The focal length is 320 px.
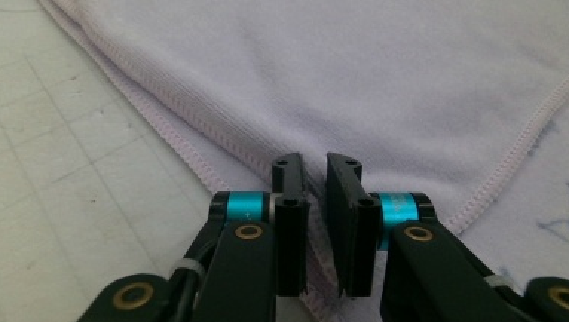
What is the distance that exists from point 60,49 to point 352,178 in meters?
0.15

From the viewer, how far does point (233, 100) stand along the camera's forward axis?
0.12 metres

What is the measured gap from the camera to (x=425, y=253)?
63 mm

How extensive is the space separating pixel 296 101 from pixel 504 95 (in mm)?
109

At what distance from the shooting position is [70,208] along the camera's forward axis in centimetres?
10.9

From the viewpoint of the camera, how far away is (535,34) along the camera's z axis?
7.49 inches

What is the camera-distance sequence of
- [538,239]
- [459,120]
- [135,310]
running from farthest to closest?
[459,120] → [538,239] → [135,310]

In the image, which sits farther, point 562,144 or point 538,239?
point 562,144

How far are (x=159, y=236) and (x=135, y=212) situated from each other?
13 millimetres

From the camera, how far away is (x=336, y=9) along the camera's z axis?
0.18 m

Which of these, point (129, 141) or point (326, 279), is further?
point (129, 141)

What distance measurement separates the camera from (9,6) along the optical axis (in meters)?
0.17

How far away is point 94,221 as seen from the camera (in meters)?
0.11

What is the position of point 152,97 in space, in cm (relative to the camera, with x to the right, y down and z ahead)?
(-5.3, -2.5, 12.8)

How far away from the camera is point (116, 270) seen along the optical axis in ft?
0.32

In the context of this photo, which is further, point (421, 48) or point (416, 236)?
point (421, 48)

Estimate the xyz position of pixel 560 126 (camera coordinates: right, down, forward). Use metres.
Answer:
(0.128, -0.016, 0.150)

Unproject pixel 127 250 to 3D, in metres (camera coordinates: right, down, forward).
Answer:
(-0.051, 0.029, 0.102)

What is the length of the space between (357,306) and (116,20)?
163 mm

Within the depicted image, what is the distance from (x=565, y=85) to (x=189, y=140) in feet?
0.62

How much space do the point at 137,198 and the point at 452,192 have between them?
110 mm

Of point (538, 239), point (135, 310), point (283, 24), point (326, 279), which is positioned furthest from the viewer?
point (283, 24)

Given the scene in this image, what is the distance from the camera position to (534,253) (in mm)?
104
